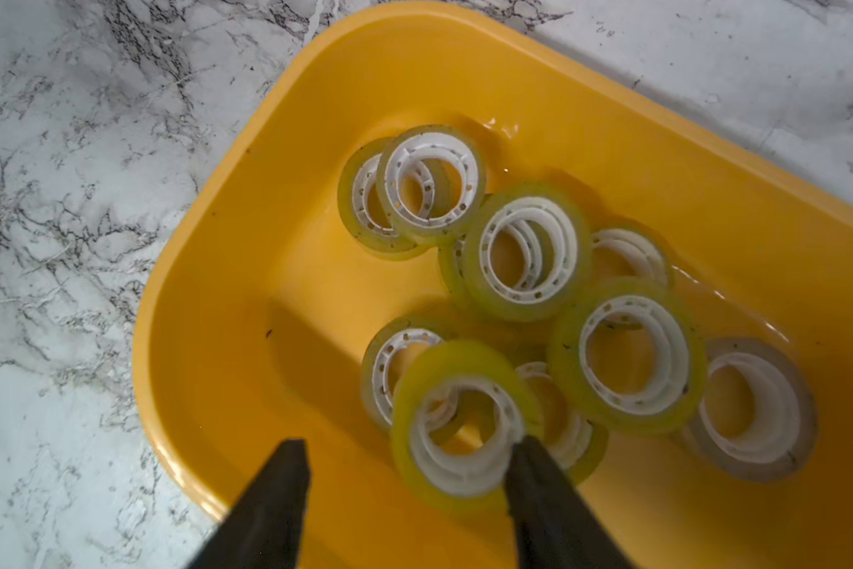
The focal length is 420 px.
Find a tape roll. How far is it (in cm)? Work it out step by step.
Location: (769, 451)
Opposite edges: (736, 477), (774, 348)
Span in pixels = √((774 - 736)² + (477 - 348)²) = 134 px
Physical span ≈ 4.6 cm
Distance = focal length · physical span / span in pixels = 420 · 4.6 / 134 = 14.4 cm
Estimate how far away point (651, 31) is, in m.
0.211
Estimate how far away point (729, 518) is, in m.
0.162
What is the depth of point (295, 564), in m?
0.090
